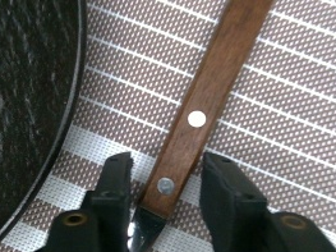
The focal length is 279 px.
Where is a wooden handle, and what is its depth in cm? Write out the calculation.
Pixel: (199, 102)
Edges: (186, 95), (221, 111)
Apparent span = sqrt((221 - 186)**2 + (111 - 95)**2) = 38 px
Physical span ~ 1.5 cm
Distance = focal length * physical span / apparent span = 279 * 1.5 / 38 = 11.0 cm
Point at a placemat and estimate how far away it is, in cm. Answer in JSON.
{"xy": [315, 96], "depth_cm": 11.7}
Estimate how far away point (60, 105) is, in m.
0.098
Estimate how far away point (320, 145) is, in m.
0.116
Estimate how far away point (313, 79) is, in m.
0.118
